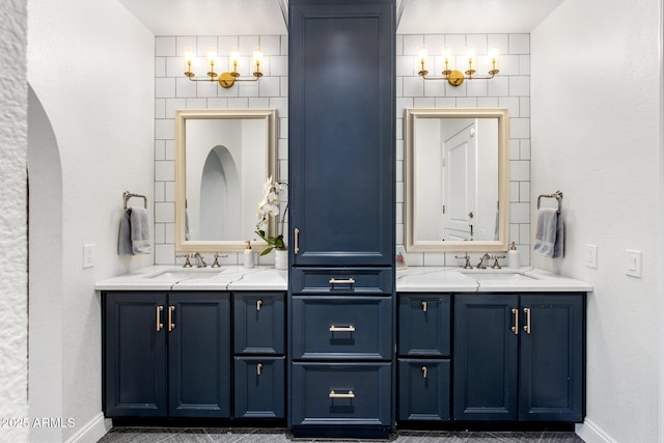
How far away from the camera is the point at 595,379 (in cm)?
220

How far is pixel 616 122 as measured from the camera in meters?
2.03

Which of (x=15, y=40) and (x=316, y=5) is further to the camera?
(x=316, y=5)

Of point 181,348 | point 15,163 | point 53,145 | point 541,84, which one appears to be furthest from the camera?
point 541,84

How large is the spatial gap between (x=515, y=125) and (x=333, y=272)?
6.00 ft

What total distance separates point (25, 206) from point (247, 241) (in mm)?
2660

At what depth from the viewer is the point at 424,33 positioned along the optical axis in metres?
2.95

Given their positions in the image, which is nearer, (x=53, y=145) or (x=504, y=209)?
(x=53, y=145)

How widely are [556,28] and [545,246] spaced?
56.9 inches

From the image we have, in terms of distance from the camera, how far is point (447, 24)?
2.82 metres

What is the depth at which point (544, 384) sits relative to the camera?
2283 millimetres

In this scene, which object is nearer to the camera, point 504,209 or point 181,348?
point 181,348

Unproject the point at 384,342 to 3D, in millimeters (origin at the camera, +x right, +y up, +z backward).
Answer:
(302, -700, -2264)

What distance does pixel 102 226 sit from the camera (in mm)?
2389

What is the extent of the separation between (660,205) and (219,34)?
2.94m

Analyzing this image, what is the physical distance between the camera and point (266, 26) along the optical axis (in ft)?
9.36

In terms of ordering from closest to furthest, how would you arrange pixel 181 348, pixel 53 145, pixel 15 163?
pixel 15 163 → pixel 53 145 → pixel 181 348

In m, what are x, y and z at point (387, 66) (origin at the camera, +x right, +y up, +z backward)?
(0.32, 0.89, -2.25)

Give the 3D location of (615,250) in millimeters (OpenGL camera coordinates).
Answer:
(1476, -151, -2041)

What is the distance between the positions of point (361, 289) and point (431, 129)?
4.55 ft

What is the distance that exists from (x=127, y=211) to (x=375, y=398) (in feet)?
6.42

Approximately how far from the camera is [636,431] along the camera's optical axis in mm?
1891

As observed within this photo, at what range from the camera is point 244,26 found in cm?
284
